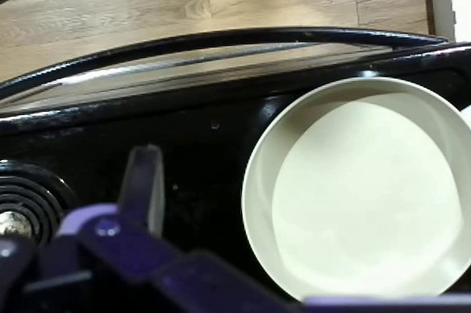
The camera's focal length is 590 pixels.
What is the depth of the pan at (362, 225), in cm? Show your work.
Real span ≈ 24.6 cm
Edge pixels: (407, 81), (448, 287)
Span in the image = sqrt((448 - 407)^2 + (287 - 81)^2) = 210 px
Distance from the camera = focal length * real span / span in the image = 590 * 24.6 / 210 = 69.1 cm
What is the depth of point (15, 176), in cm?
74.1
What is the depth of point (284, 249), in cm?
72.4
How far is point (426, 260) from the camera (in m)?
0.714
